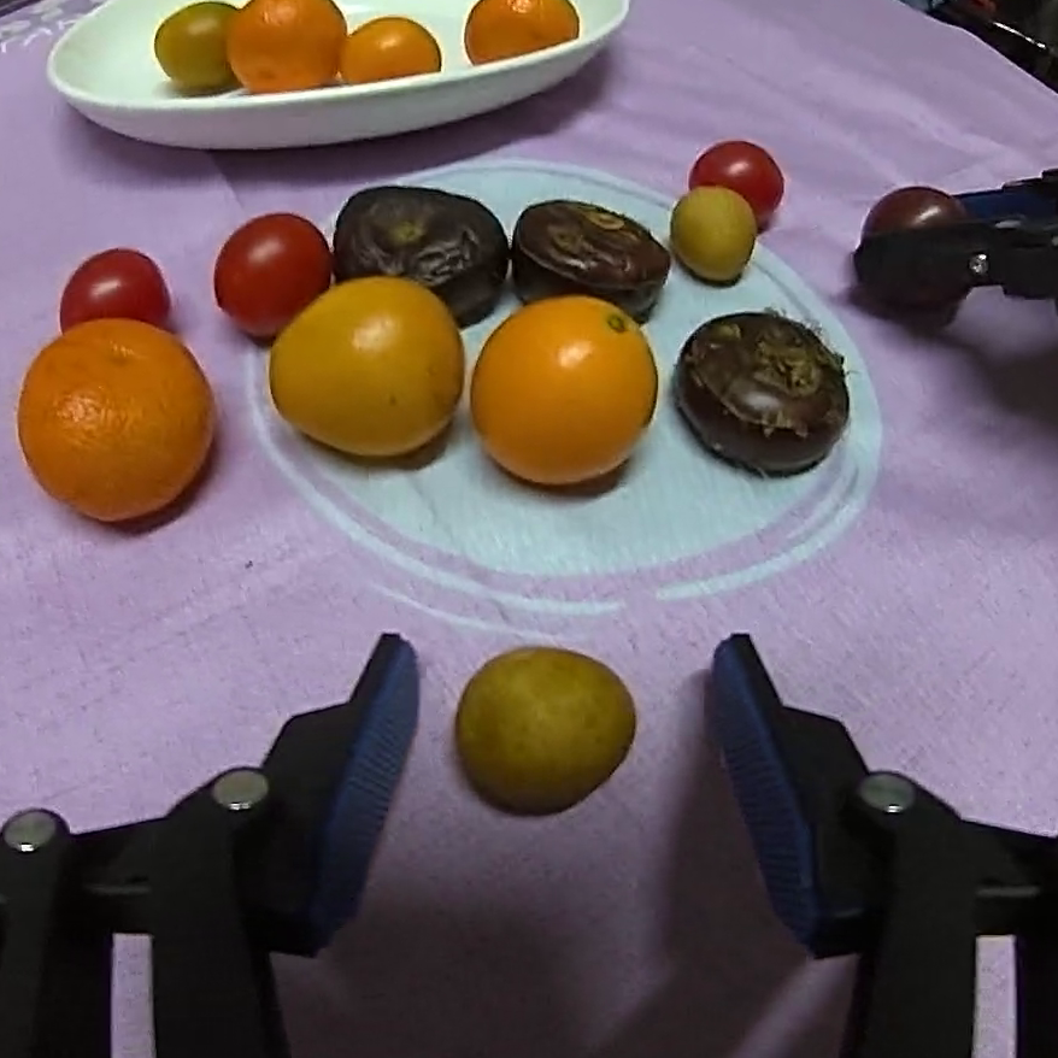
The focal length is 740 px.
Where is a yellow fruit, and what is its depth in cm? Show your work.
Location: (545, 727)
Edges: (453, 732), (636, 732)
Apparent size = 636 − 453 = 183 px
Actual size ≈ 2.8 cm
Depth = focal length × actual size / apparent size = 740 × 2.8 / 183 = 11.3 cm
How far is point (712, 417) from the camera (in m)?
0.157
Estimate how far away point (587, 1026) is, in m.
0.092
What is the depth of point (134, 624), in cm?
12.6
